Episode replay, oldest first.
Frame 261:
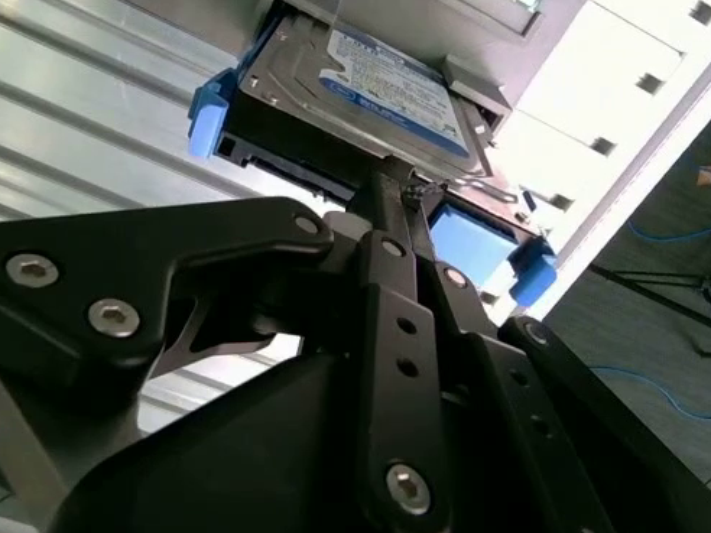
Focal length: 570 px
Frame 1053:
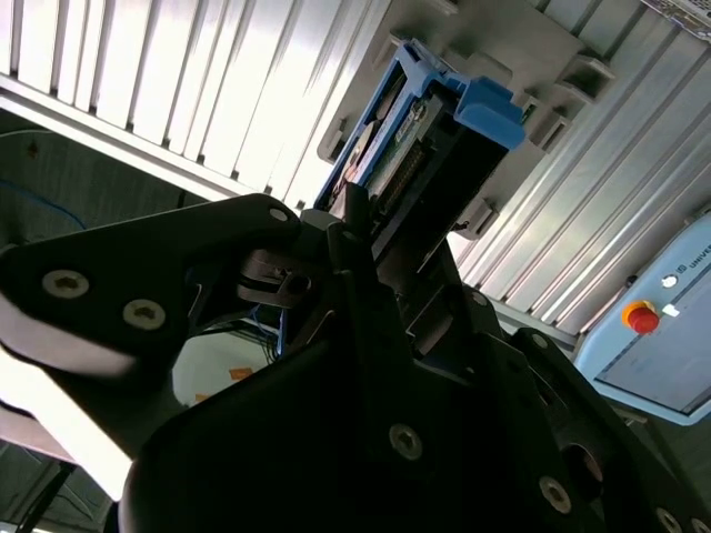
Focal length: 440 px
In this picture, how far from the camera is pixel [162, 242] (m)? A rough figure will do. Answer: 0.09 meters
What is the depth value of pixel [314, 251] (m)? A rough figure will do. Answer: 0.12 meters
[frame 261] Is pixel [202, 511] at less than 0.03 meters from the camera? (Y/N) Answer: N
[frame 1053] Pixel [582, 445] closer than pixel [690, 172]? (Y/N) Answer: Y
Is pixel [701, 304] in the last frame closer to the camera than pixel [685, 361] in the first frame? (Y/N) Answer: Y
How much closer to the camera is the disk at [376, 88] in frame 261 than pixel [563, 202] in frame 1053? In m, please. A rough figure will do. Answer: 0.27 meters
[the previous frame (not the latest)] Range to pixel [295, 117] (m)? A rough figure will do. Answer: 0.16 meters
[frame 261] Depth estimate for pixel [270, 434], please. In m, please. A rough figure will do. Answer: 0.07 meters
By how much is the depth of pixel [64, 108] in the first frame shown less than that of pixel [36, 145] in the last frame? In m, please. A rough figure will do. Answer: 1.03 meters
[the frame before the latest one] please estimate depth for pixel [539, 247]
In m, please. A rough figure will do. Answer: 0.18 meters
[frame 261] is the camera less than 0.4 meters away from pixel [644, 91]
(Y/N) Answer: Y
